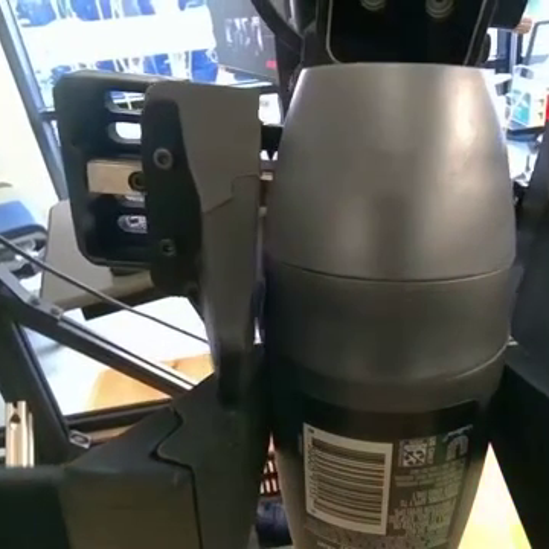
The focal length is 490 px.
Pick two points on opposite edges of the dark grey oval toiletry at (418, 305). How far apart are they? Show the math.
Real size: about 4.2 cm
Edges: (266, 305), (513, 305)
Apparent size = 513 - 266 = 247 px
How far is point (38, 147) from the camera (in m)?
3.061
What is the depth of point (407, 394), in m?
0.075
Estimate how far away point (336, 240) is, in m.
0.072
